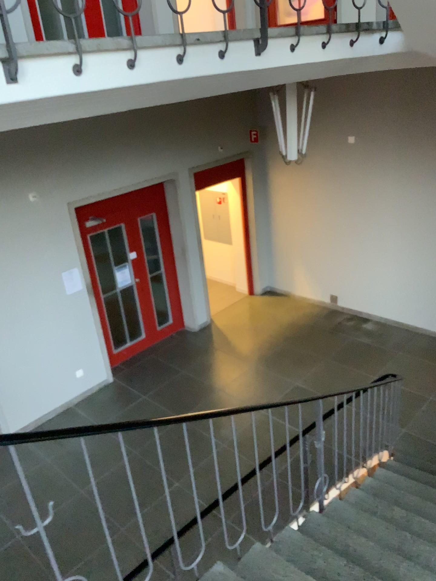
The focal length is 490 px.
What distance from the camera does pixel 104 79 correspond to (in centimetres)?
218

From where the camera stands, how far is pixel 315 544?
281 centimetres

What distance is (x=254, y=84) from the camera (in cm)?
304

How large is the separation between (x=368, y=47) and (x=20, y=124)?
233 cm

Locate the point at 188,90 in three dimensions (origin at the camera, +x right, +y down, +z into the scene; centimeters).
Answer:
(-16, -107, 269)

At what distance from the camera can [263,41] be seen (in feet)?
8.98

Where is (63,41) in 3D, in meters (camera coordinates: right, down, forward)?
(-0.62, -0.99, 1.98)

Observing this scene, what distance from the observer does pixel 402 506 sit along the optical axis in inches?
138

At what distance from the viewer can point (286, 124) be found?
4.78m

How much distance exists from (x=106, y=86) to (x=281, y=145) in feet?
9.88

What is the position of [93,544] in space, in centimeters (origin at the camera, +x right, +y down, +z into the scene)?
(-104, 219, 408)

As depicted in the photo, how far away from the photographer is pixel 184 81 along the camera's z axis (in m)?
2.51

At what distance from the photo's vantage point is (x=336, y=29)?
10.2 feet

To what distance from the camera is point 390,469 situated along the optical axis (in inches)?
164
